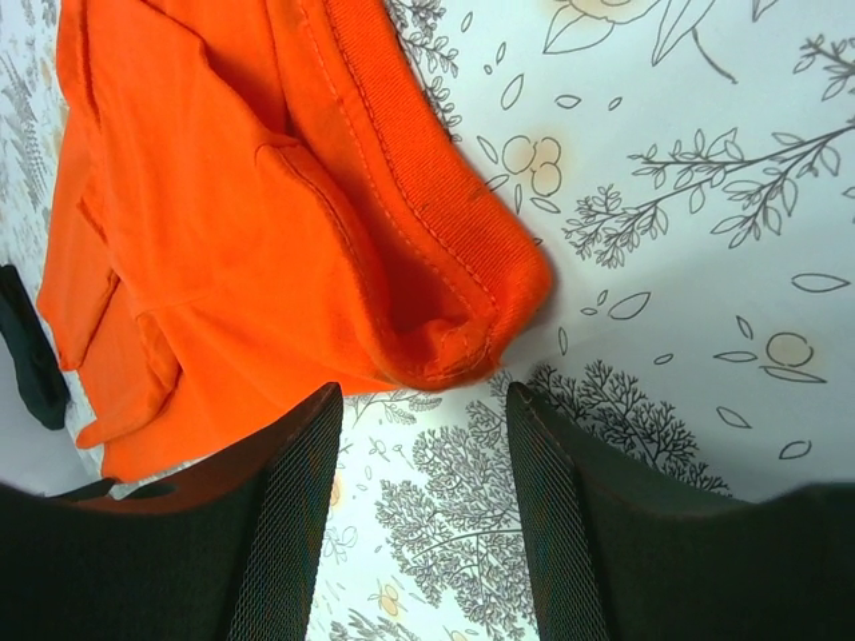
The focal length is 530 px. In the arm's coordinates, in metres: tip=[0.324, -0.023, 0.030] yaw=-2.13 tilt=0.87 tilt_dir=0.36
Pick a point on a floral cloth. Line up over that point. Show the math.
Floral cloth: pixel (665, 139)
Spot straight below the gripper: (423, 393)
Gap right in the picture ≈ 0.050 m
Gap up in the picture ≈ 0.069 m
Picture right, in the arm's axes = (cos(yaw), sin(yaw)) = (cos(-2.13), sin(-2.13)) = (-0.531, -0.848)
Picture up, in the arm's axes = (-sin(yaw), cos(yaw)) = (0.848, -0.531)
Move = gap right × picture right + gap up × picture up = 0.050 × (-0.531, -0.848) + 0.069 × (0.848, -0.531) = (0.032, -0.079) m
New position = tip + move = (0.324, -0.023) + (0.032, -0.079) = (0.356, -0.102) m
Length of the move = √(0.032² + (-0.079)²) = 0.085 m
Lined up before moving (within 0.02 m)? 0.085 ≥ 0.02, so no
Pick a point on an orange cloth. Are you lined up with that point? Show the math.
Orange cloth: pixel (274, 227)
Spot straight below the gripper: (423, 393)
Gap right in the picture ≈ -0.073 m
Gap up in the picture ≈ 0.037 m
Picture right, in the arm's axes = (cos(yaw), sin(yaw)) = (cos(-2.13), sin(-2.13)) = (-0.531, -0.848)
Picture up, in the arm's axes = (-sin(yaw), cos(yaw)) = (0.848, -0.531)
Move = gap right × picture right + gap up × picture up = -0.073 × (-0.531, -0.848) + 0.037 × (0.848, -0.531) = (0.070, 0.042) m
New position = tip + move = (0.324, -0.023) + (0.070, 0.042) = (0.394, 0.019) m
Length of the move = √(0.070² + 0.042²) = 0.082 m
Lined up (within 0.02 m)? 0.082 ≥ 0.02, so no
